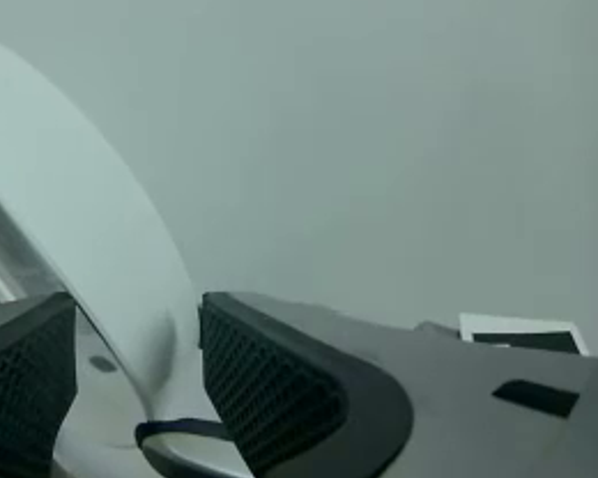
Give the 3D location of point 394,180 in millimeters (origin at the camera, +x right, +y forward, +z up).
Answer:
(172, 667, 98)

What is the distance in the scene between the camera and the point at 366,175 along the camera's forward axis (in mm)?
653

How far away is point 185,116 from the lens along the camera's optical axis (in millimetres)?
542

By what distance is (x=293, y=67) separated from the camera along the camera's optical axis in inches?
21.89

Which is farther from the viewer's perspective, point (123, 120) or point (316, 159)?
point (316, 159)

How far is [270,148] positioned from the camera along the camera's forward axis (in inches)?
23.51

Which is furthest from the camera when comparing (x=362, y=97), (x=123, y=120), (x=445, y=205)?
(x=445, y=205)

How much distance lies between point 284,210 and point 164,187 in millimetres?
215

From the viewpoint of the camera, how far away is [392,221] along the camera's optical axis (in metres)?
0.696

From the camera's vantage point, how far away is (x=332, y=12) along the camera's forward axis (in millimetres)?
536

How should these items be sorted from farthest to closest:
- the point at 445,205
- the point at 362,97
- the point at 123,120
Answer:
the point at 445,205 → the point at 362,97 → the point at 123,120

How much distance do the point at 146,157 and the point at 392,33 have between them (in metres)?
0.483

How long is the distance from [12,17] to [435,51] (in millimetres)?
787

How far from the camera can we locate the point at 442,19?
580 millimetres

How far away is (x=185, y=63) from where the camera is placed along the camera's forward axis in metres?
0.509

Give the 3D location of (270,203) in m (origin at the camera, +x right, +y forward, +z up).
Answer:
(-0.048, 0.633, 0.061)

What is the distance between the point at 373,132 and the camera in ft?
2.056

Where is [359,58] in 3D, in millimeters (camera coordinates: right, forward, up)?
(122, 575, 293)

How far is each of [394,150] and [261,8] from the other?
1.112 feet

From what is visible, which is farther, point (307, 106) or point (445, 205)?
point (445, 205)

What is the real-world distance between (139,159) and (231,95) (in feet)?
0.649

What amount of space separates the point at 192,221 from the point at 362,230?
0.308 meters
